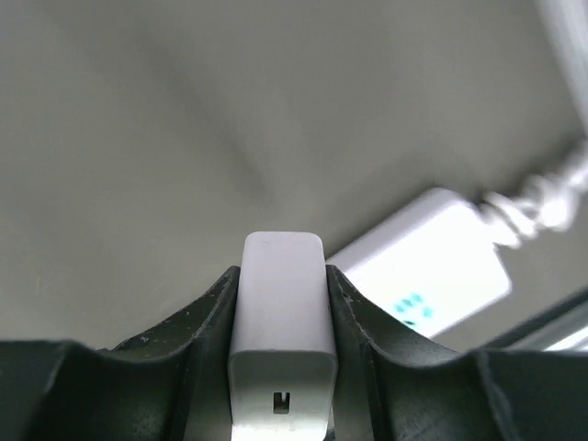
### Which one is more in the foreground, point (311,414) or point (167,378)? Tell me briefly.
Going with point (167,378).

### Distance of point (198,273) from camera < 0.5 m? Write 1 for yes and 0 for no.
1

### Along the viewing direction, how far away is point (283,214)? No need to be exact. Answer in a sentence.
Its depth is about 0.23 m.

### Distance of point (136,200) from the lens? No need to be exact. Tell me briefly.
Depth: 0.21 m.

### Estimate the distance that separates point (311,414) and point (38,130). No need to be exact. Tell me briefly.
Close to 0.20 m.

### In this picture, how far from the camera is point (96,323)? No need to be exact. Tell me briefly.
About 0.24 m from the camera.

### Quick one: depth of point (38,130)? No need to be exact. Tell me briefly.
Roughly 0.19 m.

